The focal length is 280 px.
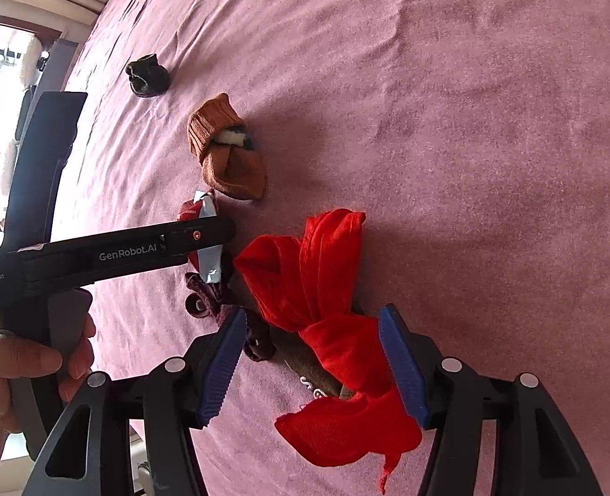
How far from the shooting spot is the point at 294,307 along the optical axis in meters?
0.14

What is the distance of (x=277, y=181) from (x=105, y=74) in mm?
646

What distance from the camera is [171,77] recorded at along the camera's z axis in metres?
0.28

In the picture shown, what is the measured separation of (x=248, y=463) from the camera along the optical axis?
21.5 cm

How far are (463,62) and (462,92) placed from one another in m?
0.03

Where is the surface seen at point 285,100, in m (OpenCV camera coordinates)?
(-0.015, -0.113, 0.196)

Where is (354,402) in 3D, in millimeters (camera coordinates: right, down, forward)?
(23, 75, 120)

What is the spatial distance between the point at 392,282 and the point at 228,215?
5.40 inches

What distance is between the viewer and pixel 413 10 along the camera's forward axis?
14.1 cm

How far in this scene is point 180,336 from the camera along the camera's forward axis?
257mm

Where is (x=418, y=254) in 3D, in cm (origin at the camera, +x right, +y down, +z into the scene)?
(6.5, 0.4, 15.1)

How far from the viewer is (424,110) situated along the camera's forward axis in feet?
0.48

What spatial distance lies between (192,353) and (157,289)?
0.732 feet

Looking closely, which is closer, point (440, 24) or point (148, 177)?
point (440, 24)

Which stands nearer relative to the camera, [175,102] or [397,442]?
[397,442]

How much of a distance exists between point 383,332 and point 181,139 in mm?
264

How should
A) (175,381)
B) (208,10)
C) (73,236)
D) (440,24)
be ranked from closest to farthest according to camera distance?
(175,381)
(440,24)
(208,10)
(73,236)

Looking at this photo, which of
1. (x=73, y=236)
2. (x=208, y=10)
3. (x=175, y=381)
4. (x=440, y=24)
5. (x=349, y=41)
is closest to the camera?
(x=175, y=381)

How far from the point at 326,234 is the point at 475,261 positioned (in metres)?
0.09

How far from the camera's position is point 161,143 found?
28.0 cm

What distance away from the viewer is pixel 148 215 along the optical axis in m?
0.28

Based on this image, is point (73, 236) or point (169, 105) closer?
point (169, 105)

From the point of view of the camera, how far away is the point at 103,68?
0.48 m
